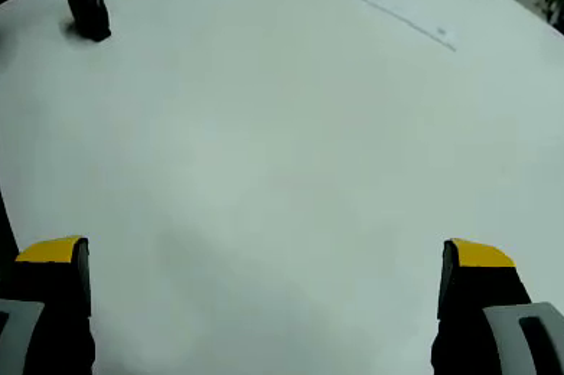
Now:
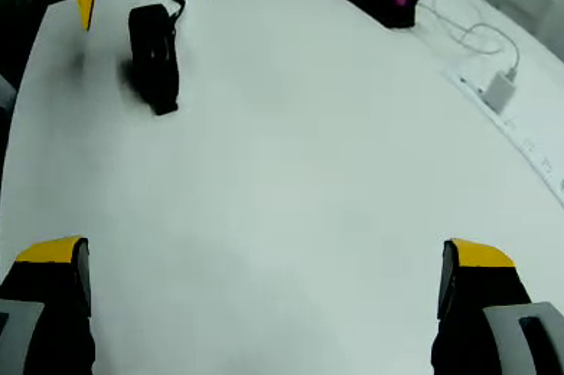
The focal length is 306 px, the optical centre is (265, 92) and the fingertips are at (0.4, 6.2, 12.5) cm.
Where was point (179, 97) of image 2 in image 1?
[110, 27]
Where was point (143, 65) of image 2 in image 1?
[81, 11]
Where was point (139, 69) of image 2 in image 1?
[79, 18]
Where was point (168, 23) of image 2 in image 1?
out of view
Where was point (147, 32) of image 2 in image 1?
out of view
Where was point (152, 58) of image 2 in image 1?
[89, 3]
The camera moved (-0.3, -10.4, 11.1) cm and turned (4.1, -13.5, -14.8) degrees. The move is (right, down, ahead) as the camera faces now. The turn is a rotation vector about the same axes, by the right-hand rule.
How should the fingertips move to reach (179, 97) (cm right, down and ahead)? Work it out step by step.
Match in image 1: (110, 27)
Lens distortion: too large to triangulate
Estimated depth: about 31.5 cm
Right of the camera: about -9.1 cm
Down from the camera: about 0.6 cm
From the fingertips = (right, down, depth) - fingertips = (-9.1, 0.6, 31.5) - (0.4, 6.2, 12.5) = (-9.5, -5.6, 19.0) cm
Would the fingertips close on that exact spot? no
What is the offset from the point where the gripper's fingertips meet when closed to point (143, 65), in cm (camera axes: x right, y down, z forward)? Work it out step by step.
Match in image 1: (81, 11)
Lens distortion: too large to triangulate
Estimated depth: about 29.5 cm
Right of the camera: about -12.5 cm
Down from the camera: about -2.7 cm
From the fingertips = (right, down, depth) - fingertips = (-12.5, -2.7, 29.5) - (0.4, 6.2, 12.5) = (-12.9, -8.9, 17.0) cm
Would the fingertips close on that exact spot? no
